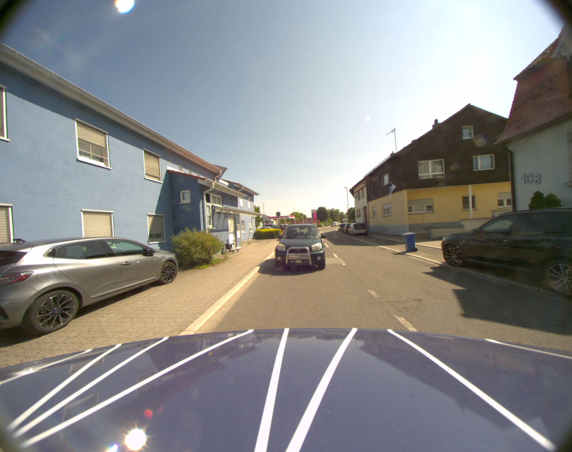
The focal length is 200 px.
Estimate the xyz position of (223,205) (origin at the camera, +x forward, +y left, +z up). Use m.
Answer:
(12.23, 3.89, 1.41)

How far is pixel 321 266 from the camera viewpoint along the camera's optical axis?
718 cm

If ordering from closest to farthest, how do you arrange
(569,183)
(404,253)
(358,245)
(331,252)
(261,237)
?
(569,183)
(404,253)
(331,252)
(358,245)
(261,237)

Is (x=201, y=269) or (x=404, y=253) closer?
(x=201, y=269)

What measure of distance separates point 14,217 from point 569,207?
1629 centimetres

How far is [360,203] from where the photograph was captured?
31754 mm

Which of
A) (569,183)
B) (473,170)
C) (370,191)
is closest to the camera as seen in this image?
(569,183)

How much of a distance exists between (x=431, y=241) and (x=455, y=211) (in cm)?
759

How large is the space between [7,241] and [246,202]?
17.9m

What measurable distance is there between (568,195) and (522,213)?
159cm

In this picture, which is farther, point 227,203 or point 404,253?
point 227,203

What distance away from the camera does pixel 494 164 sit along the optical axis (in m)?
16.9

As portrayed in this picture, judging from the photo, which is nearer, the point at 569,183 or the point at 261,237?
the point at 569,183

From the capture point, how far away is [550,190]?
7.39m

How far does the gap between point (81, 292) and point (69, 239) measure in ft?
11.9

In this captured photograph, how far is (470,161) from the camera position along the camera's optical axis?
16982 mm

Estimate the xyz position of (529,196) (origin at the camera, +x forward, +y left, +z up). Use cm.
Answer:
(809, -975, 127)

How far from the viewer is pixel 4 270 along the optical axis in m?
2.79

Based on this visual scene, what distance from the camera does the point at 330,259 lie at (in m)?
9.89

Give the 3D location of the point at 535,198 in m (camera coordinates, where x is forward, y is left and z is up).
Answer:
(7.30, -9.02, 1.10)

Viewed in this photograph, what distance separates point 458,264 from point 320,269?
172 inches

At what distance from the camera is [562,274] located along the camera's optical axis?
3.69 m

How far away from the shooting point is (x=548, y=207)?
23.2 ft
